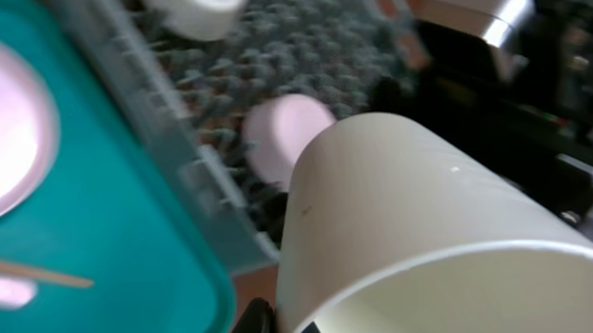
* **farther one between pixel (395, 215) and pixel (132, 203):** pixel (132, 203)
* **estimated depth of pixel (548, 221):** 7.5 centimeters
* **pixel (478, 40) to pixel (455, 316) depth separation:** 5.7 centimeters
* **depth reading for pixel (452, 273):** 11.2 centimeters
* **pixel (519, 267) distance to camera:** 10.0 centimeters
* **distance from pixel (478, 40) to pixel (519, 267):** 10.7 centimeters
